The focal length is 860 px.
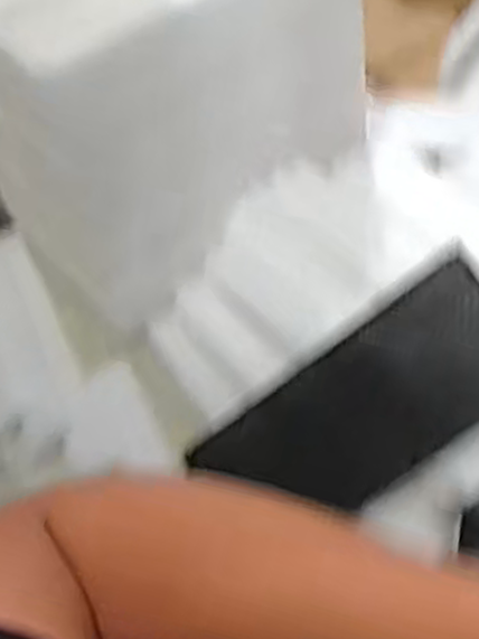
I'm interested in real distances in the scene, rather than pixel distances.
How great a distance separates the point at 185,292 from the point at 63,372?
0.805 ft

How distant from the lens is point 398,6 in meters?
2.08

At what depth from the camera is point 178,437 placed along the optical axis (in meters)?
1.39

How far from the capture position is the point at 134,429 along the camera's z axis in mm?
1410

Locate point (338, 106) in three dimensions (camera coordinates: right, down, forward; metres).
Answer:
(0.174, -0.375, 1.474)

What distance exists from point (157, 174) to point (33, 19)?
311 mm

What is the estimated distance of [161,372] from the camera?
1450 mm

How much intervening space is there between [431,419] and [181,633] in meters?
0.83

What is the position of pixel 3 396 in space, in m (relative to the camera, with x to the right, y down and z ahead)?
(-0.393, 0.125, 1.476)

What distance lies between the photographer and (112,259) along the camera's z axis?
1494mm

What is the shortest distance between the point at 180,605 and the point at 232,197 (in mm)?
1128

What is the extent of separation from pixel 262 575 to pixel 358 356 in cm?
86.3

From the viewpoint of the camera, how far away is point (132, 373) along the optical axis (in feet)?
4.76

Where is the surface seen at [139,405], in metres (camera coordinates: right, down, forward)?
(-0.162, 0.136, 1.424)

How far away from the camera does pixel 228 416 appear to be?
1.38 metres

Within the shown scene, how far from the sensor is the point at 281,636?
39.5cm

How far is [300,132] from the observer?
4.790 feet
